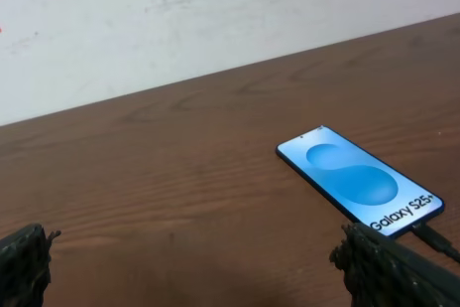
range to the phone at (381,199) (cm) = 29.0
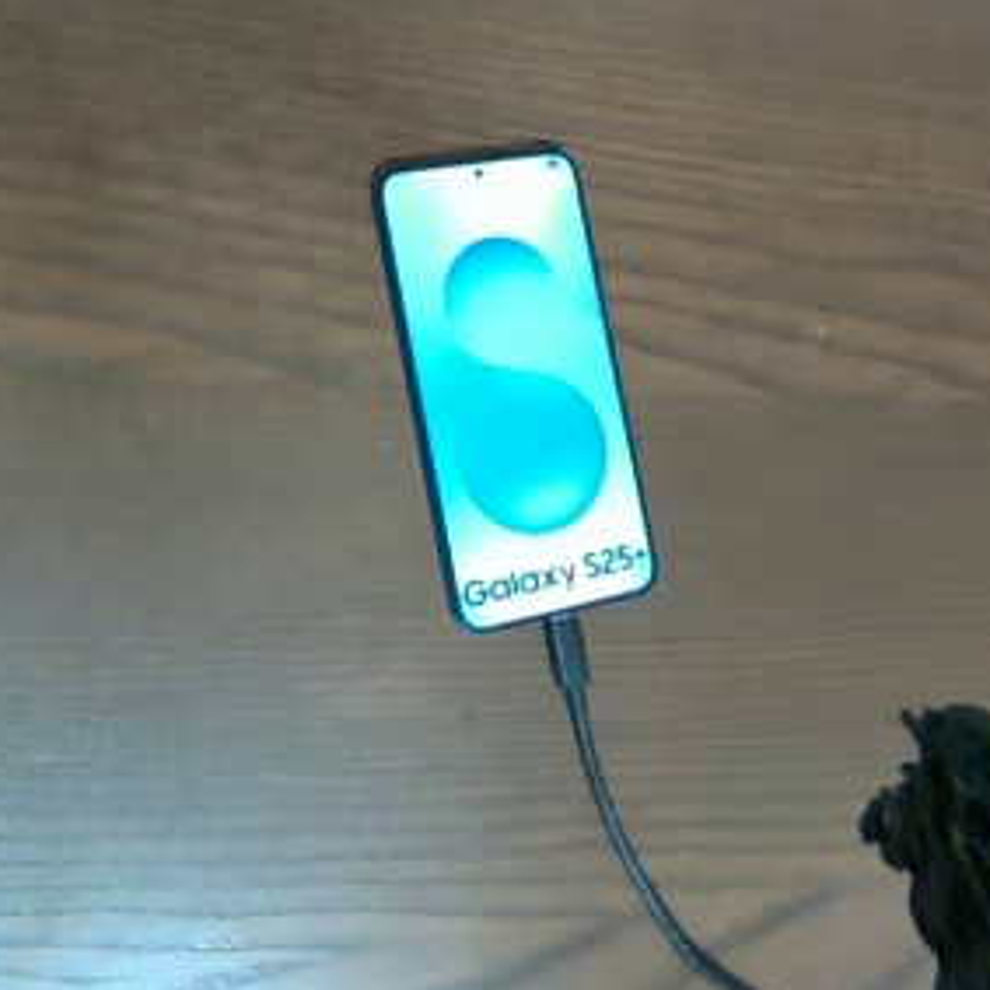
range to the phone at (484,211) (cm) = 39.1
